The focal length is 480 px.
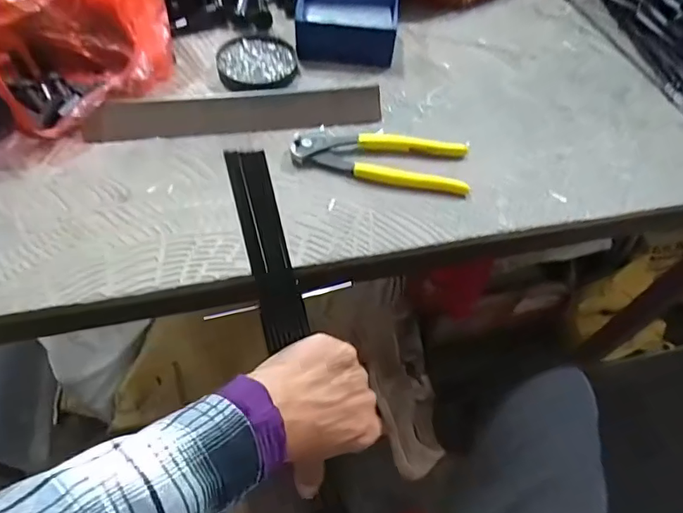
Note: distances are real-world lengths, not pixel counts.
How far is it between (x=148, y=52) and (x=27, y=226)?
21.9cm

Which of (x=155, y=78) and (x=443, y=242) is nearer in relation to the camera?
(x=443, y=242)

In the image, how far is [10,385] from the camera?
999 mm

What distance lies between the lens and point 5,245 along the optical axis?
1.255 ft

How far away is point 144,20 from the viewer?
19.42 inches

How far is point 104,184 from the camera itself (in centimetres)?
42.4

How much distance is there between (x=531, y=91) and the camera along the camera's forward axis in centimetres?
53.5

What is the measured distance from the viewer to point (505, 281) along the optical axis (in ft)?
3.75

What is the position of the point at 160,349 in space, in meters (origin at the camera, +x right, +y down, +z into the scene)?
(-0.389, 0.201, 1.030)

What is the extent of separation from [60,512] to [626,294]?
1.14 m

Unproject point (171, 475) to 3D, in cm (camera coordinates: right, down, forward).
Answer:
(-7.6, 9.7, 21.3)

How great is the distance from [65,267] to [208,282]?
11.2 centimetres

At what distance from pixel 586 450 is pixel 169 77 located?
1.930ft

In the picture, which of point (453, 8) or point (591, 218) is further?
point (453, 8)

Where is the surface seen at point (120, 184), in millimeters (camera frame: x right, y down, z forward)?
(-197, -64, 425)

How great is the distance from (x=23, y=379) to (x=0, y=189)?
2.545 feet

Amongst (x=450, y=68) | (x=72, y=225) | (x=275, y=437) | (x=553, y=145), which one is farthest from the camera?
(x=450, y=68)

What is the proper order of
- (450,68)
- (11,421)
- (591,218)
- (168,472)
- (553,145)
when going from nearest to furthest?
(168,472) → (591,218) → (553,145) → (450,68) → (11,421)

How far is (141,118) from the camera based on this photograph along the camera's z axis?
1.499ft

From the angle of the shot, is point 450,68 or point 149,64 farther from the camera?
point 450,68

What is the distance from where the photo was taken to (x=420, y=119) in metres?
0.50

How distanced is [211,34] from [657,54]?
1.788ft

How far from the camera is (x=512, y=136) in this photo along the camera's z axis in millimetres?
492
